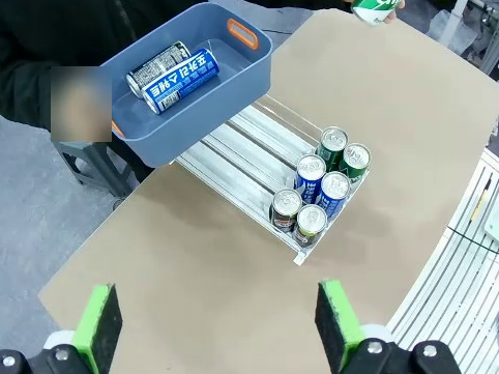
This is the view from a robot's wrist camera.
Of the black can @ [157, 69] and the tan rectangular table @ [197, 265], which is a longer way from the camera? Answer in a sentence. Between the tan rectangular table @ [197, 265] and the black can @ [157, 69], the one that lies farther from the camera is the tan rectangular table.
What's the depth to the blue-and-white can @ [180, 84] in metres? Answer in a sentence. The depth of the blue-and-white can @ [180, 84] is 0.600 meters.
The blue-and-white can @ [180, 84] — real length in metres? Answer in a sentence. The maximum extent of the blue-and-white can @ [180, 84] is roughly 0.135 meters.
